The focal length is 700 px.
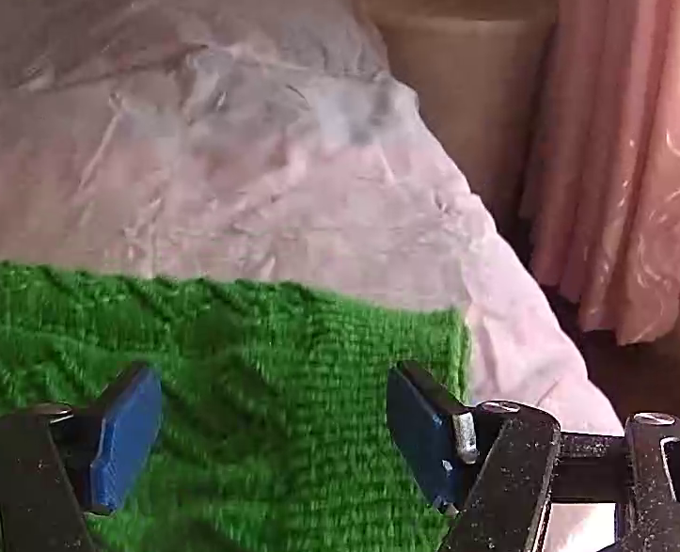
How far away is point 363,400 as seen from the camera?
223 mm

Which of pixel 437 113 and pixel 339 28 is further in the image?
pixel 437 113

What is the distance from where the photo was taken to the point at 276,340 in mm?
245

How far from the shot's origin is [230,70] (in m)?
0.79

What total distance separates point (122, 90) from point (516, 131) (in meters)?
0.88

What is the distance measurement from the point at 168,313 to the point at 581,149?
1.08 m

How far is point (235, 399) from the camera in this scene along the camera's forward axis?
225mm

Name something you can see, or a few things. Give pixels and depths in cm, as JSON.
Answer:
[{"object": "low nightstand", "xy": [466, 35], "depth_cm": 123.0}]

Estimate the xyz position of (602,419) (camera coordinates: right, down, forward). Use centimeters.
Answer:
(14.0, 7.8, 35.1)

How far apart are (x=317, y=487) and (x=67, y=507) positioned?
5.30 inches

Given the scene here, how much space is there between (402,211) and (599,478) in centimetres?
46.8

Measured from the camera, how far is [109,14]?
0.88 meters

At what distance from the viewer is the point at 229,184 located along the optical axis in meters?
0.57

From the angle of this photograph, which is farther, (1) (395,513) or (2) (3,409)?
(2) (3,409)

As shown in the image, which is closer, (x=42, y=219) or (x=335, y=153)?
(x=42, y=219)

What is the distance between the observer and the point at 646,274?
1121 millimetres

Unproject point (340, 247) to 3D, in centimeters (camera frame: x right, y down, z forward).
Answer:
(0.1, -2.0, 49.4)

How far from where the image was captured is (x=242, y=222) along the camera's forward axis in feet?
1.72
